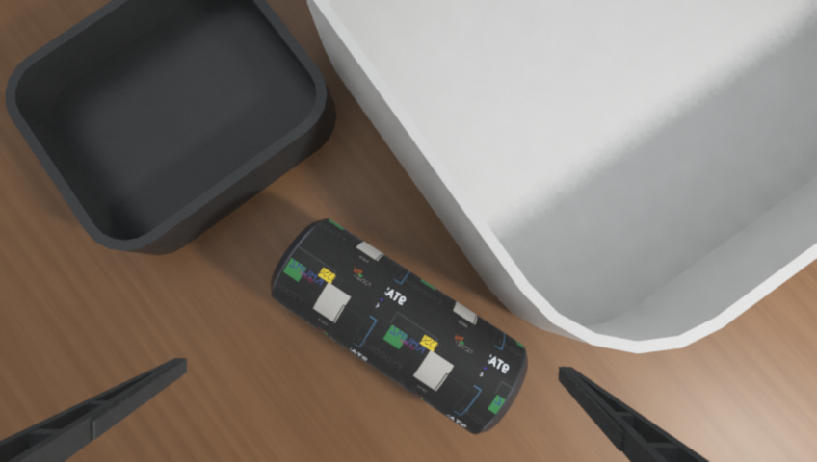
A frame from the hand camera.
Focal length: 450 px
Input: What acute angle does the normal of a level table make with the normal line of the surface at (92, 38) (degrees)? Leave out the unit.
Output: 90
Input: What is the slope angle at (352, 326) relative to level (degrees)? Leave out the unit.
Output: 28
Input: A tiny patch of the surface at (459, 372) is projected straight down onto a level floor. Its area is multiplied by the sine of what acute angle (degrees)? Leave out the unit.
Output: 86
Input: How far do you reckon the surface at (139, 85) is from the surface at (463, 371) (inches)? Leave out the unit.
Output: 10.4
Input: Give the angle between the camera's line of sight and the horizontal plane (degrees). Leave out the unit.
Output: 82
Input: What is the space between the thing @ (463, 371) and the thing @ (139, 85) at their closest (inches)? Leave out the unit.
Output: 1.7
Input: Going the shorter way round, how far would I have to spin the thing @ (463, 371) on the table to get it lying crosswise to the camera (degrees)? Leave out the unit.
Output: 33
